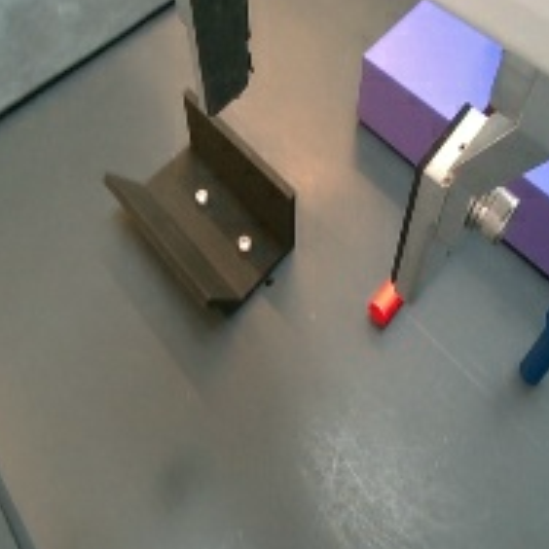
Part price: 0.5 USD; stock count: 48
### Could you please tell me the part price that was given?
0.5 USD

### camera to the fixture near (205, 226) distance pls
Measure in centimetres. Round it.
approximately 36 centimetres

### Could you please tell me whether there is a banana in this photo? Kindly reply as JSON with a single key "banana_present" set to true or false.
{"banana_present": false}

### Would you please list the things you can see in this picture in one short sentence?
There is a black angled bracket with two screws, a small red piece, purple blocks, a blue cylindrical object and gripper fingers on a grey surface.

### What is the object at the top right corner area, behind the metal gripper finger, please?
A purple block

